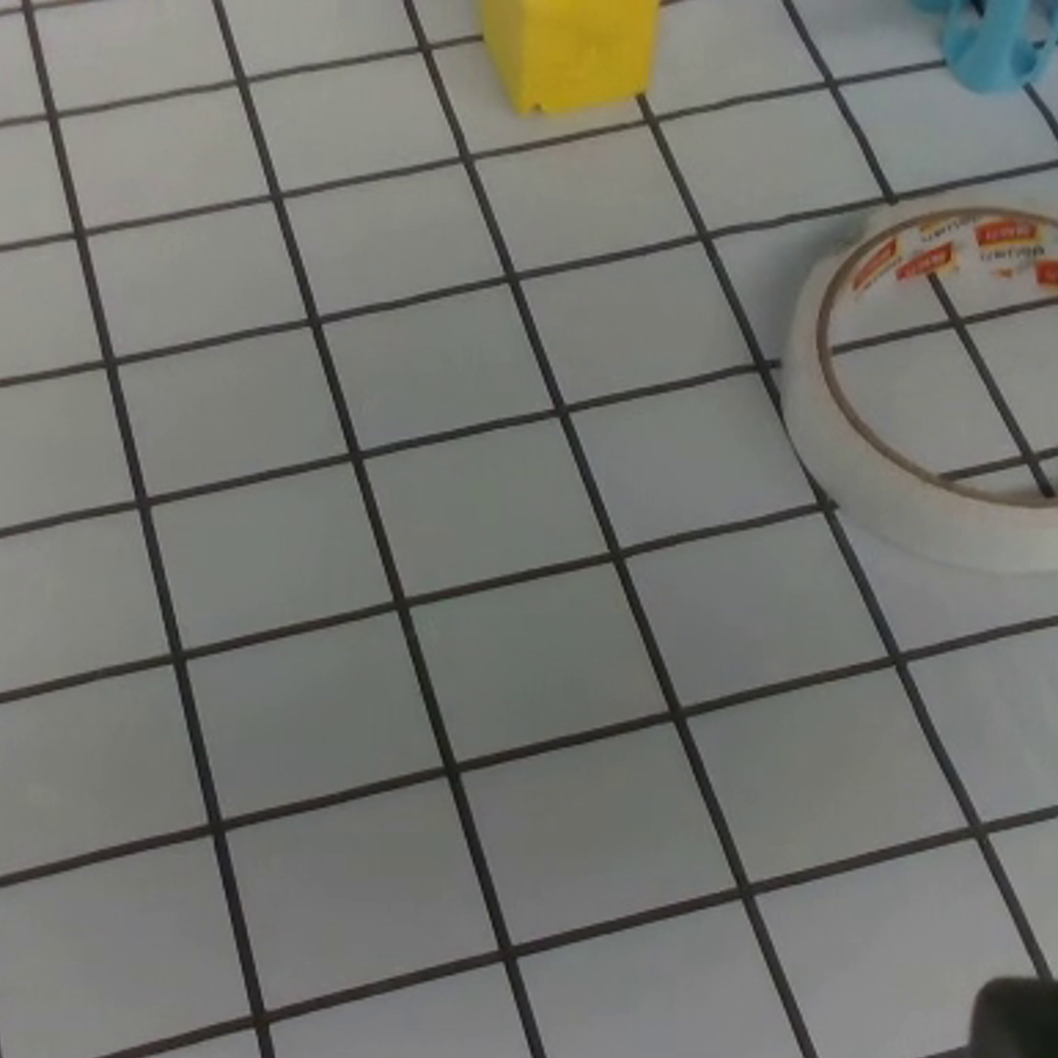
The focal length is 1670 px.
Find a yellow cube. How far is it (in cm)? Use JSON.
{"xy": [570, 53], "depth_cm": 43.9}
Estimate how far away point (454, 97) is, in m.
0.460
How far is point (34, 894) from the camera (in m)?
0.342
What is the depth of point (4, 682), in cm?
36.6
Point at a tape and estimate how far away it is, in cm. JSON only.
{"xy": [1051, 251], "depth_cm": 41.1}
